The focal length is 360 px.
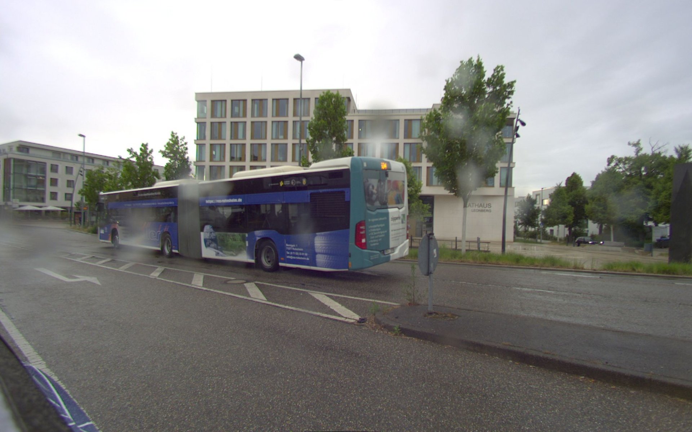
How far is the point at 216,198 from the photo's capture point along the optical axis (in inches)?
460

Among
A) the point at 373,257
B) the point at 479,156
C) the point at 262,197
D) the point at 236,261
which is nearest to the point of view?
the point at 373,257

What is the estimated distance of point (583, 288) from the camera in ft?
25.6

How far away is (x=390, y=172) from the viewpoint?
7.98 metres

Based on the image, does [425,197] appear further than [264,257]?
No

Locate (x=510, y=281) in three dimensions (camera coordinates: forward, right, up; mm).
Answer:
(8818, 4172, -1599)

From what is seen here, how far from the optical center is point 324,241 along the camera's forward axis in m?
9.02

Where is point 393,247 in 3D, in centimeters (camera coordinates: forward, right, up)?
(813, 120, -71)

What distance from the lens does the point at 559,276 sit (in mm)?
9918

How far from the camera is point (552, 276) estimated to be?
32.1ft

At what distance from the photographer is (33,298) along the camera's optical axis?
705 cm

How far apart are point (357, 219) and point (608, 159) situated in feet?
202

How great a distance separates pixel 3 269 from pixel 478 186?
1735 cm

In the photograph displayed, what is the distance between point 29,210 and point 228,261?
84.8 m

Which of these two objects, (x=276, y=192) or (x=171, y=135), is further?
(x=171, y=135)

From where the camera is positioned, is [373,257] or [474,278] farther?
[474,278]

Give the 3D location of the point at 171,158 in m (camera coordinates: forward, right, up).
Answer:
(25.55, -11.99, 3.90)

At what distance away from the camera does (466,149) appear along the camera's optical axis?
14.2 m

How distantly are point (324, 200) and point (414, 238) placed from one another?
240cm

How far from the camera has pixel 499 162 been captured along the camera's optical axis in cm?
1505

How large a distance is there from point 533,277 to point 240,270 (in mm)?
8363

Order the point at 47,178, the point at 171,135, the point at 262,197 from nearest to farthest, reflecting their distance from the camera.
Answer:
1. the point at 262,197
2. the point at 171,135
3. the point at 47,178

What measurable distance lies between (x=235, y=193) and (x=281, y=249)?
2.28 metres
